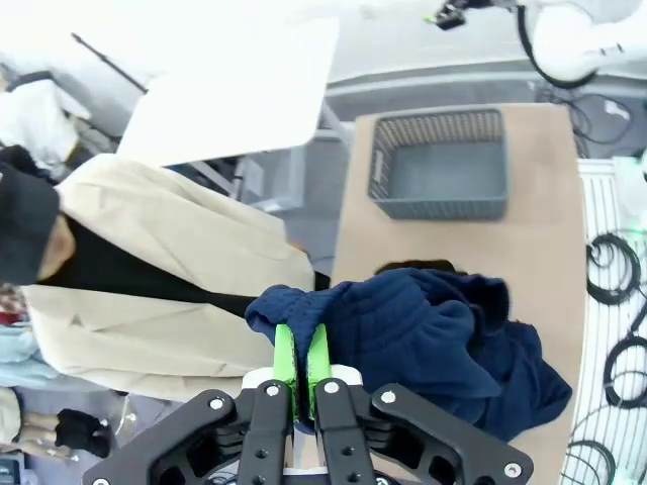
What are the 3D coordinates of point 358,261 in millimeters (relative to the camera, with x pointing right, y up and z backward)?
(84, -38, -881)

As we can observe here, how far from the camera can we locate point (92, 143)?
289.0 centimetres

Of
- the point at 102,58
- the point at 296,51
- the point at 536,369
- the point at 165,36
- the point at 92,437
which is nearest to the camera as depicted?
the point at 536,369

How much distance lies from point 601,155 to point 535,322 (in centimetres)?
137.3

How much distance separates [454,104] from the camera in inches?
74.64

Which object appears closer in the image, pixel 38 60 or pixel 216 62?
pixel 216 62

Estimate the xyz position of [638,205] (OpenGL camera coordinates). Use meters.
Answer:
(0.798, 0.101, -0.676)

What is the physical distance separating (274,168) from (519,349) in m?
1.93

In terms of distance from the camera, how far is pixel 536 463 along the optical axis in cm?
56.4

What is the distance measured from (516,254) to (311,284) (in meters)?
0.57

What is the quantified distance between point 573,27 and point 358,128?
687mm

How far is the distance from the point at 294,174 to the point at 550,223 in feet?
5.28

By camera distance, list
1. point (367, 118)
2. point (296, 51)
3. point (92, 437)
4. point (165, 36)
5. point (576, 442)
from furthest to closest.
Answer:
point (92, 437), point (165, 36), point (296, 51), point (367, 118), point (576, 442)

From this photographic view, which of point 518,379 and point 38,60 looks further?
point 38,60

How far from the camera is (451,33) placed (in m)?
1.66

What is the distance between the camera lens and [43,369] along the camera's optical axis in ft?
4.71

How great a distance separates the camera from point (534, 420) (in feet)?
1.94

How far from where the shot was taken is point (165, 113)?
1.57 m

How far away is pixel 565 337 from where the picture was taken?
62.2 centimetres

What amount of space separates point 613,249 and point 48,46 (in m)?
3.59

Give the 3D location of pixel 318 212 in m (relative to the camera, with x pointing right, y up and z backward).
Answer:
(-0.027, 0.189, -2.109)

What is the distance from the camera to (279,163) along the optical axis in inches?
88.66

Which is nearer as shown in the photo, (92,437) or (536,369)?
(536,369)
